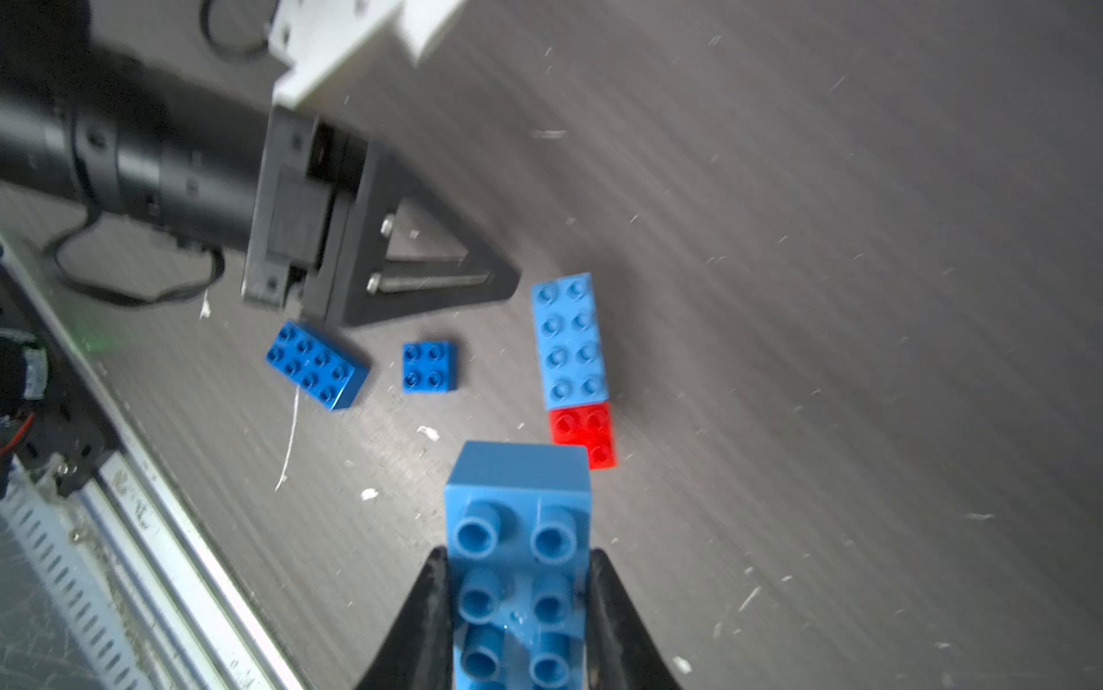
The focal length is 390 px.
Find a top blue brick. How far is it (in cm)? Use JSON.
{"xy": [569, 341], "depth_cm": 19.9}
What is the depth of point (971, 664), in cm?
21.6
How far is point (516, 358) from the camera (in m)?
0.265
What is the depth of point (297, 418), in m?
0.285
